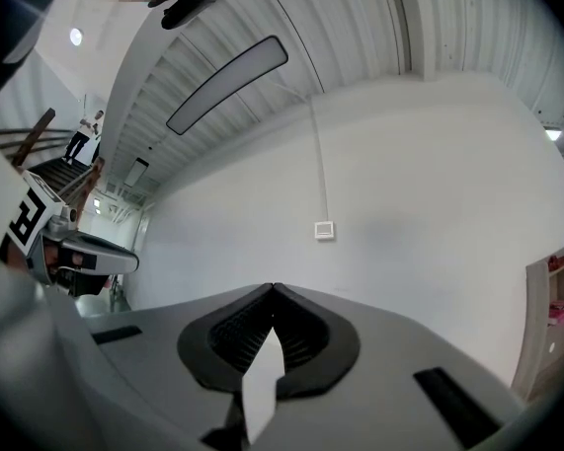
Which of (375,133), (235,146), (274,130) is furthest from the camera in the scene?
(235,146)

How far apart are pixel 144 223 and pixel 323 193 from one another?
3624 millimetres

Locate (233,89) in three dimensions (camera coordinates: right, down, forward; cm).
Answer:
(-32.7, -93.4, 75.9)

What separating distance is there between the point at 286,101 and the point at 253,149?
59.9 cm

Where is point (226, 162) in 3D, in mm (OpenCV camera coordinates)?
(-567, -646, 1391)

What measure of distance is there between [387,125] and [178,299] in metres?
2.086

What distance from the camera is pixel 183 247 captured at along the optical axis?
4.323ft

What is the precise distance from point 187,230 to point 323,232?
53.13 inches

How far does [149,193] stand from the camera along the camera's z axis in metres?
2.694

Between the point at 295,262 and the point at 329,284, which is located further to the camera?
the point at 295,262

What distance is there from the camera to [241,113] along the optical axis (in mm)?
1288

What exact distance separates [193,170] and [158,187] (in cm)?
179.9

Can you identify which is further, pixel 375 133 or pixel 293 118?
pixel 293 118

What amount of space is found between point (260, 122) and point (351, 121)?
953 mm

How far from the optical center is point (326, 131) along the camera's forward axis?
0.882m

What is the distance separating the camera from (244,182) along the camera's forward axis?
113.1 centimetres

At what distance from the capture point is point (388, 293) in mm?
504

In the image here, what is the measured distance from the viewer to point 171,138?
153.0 centimetres

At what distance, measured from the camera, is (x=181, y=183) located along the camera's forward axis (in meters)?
1.927

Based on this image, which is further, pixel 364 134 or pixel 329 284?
pixel 364 134

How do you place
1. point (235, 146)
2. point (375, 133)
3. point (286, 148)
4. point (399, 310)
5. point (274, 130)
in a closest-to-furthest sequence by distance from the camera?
1. point (399, 310)
2. point (375, 133)
3. point (286, 148)
4. point (274, 130)
5. point (235, 146)

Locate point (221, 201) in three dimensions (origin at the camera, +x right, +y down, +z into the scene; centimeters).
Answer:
(-51.3, -19.8, 120.3)

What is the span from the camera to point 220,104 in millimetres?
1157
